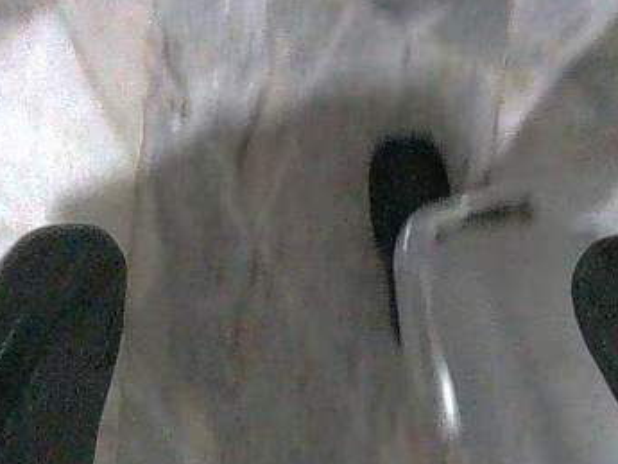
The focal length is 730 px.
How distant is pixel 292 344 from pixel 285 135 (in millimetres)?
186

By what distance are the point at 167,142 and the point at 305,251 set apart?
0.15 metres

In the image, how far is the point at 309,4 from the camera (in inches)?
23.94

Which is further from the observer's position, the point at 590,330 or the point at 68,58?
the point at 68,58

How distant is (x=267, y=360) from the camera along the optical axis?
658mm

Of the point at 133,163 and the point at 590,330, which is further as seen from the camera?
the point at 133,163

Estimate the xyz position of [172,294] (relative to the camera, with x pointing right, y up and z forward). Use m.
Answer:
(-0.122, -0.056, 0.656)

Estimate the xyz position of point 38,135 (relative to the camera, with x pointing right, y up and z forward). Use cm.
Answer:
(-23.9, 8.6, 64.3)

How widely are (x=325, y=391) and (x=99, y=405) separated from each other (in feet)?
1.90

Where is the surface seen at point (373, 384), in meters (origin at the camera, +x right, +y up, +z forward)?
(0.057, -0.135, 0.655)

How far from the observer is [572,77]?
609mm

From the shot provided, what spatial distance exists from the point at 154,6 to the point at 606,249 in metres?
0.58

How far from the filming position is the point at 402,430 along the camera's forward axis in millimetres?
661

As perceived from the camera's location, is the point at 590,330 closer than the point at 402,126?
Yes

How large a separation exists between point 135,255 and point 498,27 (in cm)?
37.1

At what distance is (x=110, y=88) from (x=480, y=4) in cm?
32.4

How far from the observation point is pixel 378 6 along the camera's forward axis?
0.60 meters

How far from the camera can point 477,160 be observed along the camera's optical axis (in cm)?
62.1

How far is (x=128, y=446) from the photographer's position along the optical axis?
682mm

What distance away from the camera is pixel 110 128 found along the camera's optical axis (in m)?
0.64

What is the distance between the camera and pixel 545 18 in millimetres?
601
